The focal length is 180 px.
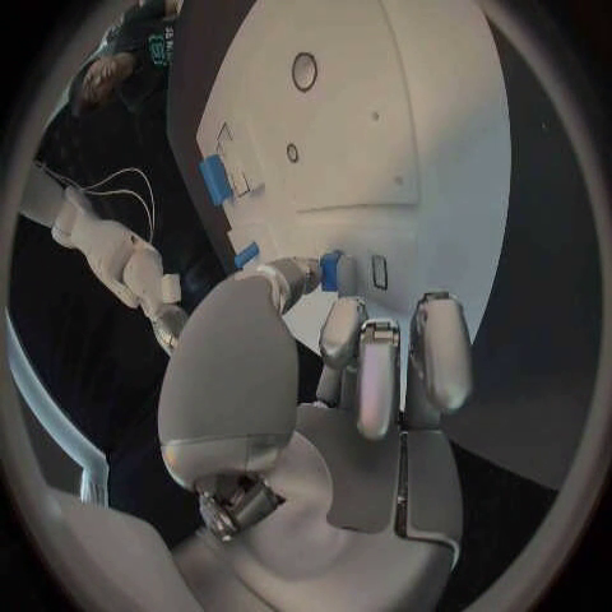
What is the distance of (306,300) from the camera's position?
237 mm

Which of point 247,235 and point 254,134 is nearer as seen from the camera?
point 254,134

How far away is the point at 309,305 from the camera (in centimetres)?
23.9

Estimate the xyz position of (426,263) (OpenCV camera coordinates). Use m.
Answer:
(0.077, -0.023, 0.094)

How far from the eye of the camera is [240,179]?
16.7 centimetres

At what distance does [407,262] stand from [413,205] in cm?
3.1

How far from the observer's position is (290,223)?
0.18 m

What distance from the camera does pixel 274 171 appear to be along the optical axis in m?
0.15

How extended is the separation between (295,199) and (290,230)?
40mm

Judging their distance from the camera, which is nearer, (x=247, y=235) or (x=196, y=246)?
(x=247, y=235)

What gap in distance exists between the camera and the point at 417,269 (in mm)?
101

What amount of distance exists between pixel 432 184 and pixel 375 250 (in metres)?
0.06

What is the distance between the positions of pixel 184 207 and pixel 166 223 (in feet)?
0.26

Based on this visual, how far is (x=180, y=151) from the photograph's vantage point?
13.27 inches

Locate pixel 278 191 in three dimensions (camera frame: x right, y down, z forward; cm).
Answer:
(-3.0, -9.6, 16.3)

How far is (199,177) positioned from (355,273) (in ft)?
1.40

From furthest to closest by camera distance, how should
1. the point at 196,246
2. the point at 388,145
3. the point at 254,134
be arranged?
1. the point at 196,246
2. the point at 254,134
3. the point at 388,145

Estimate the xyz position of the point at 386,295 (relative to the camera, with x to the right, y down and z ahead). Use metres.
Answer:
(0.063, -0.008, 0.128)

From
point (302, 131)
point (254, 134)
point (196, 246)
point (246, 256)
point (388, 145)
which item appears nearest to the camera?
point (388, 145)

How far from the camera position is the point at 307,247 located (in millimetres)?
173

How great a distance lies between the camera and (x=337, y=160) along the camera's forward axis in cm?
9.6

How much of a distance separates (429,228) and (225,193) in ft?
0.86

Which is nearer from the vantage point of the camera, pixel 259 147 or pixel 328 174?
pixel 328 174
